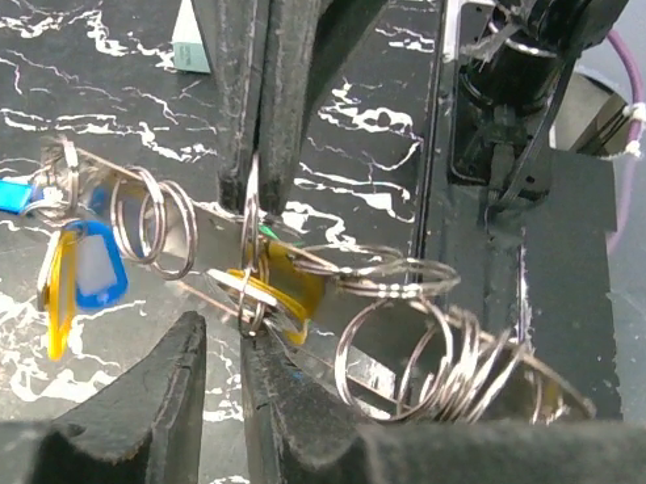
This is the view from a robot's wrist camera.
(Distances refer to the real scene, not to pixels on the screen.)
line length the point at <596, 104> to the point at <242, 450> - 389 millimetres.
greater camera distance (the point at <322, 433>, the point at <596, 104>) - The point at <596, 104>.
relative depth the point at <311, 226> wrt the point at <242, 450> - 85 millimetres.
